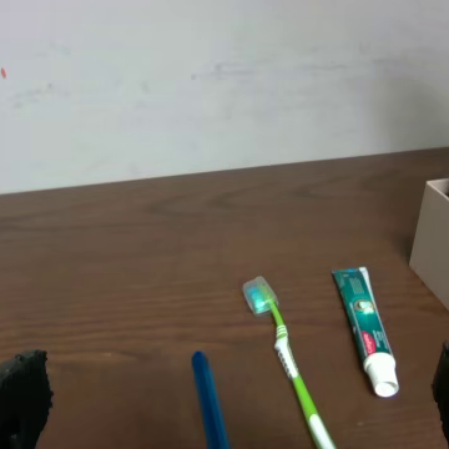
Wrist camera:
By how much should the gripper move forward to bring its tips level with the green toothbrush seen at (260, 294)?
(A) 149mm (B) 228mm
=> (B)
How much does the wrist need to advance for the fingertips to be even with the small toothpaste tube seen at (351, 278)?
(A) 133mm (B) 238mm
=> (B)
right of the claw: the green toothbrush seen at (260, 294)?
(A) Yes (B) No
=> (A)
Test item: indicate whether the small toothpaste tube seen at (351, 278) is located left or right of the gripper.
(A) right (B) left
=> (A)
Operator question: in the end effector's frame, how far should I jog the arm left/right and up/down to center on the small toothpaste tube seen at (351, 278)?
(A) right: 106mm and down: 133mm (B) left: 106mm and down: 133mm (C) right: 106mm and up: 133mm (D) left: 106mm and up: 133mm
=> (A)
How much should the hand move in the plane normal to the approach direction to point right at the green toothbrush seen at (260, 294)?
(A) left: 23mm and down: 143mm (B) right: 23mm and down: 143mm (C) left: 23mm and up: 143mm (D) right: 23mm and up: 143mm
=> (B)
